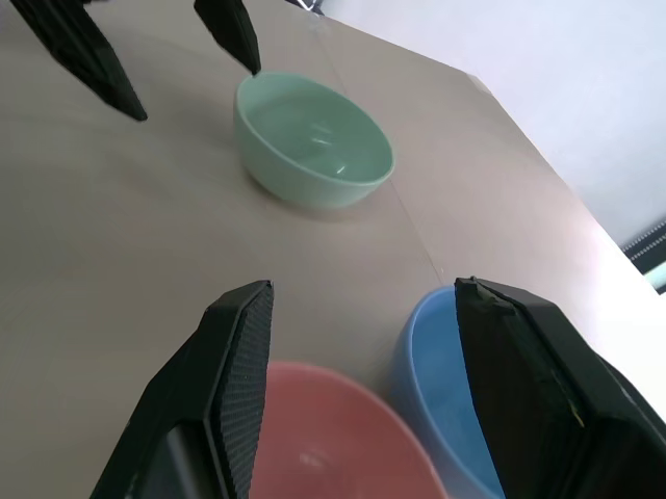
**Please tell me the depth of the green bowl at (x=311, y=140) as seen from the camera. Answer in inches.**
~14.4 inches

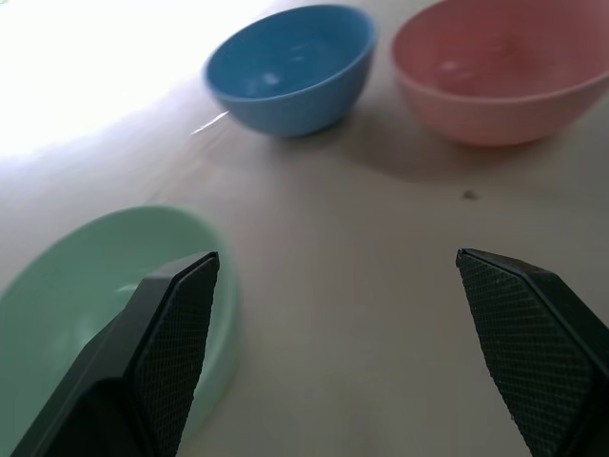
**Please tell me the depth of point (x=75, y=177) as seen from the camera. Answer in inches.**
~13.6 inches

